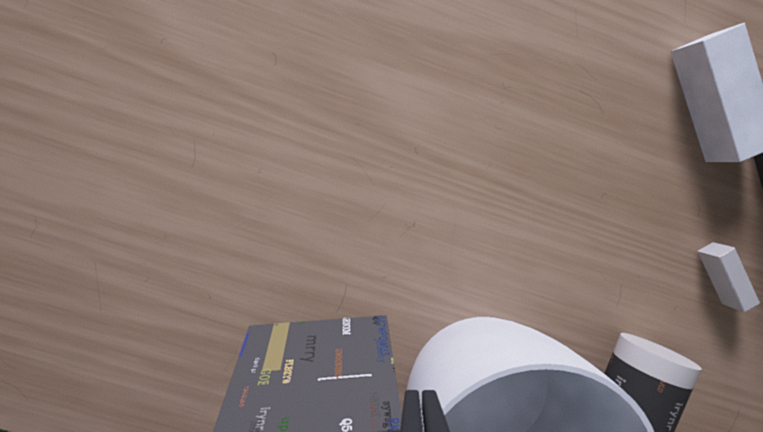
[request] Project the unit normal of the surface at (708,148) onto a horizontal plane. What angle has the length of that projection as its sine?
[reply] 90°
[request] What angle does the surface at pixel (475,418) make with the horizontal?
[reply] 0°
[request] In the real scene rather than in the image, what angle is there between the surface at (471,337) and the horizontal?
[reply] 84°
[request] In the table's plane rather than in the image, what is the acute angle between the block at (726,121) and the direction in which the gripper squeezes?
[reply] 68°
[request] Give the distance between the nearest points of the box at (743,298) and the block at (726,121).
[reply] 65 mm
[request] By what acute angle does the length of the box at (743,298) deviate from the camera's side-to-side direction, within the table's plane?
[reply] 61°
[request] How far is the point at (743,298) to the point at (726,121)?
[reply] 137 mm
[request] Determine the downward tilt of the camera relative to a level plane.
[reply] 82°
